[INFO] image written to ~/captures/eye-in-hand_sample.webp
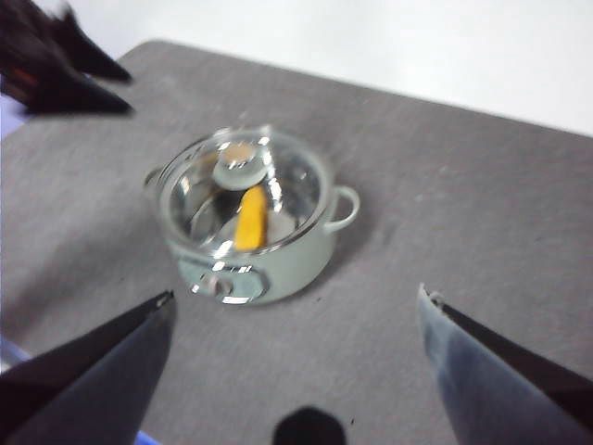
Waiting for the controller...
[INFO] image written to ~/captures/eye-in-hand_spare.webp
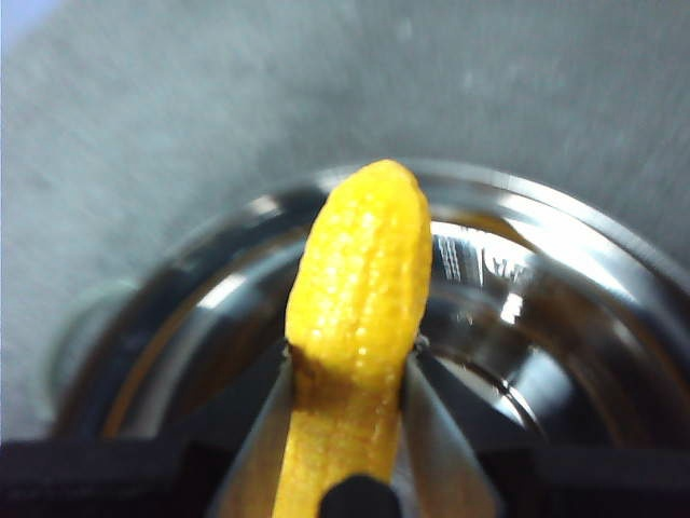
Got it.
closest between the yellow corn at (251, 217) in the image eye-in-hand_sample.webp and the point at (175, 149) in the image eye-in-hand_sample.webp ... yellow corn at (251, 217) in the image eye-in-hand_sample.webp
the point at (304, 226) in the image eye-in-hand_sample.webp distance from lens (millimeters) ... 506
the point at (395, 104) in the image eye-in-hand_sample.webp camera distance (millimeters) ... 860
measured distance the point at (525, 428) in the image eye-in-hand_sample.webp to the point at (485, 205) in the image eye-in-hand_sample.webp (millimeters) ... 649
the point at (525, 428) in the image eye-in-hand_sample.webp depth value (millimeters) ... 82
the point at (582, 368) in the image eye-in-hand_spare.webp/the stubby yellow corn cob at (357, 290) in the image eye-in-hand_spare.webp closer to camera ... stubby yellow corn cob at (357, 290) in the image eye-in-hand_spare.webp
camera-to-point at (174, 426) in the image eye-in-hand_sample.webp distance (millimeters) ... 497
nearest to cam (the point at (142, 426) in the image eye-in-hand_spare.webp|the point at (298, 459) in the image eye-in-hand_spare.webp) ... point at (298, 459) in the image eye-in-hand_spare.webp
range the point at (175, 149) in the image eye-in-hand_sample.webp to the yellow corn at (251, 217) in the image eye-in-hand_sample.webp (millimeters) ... 319
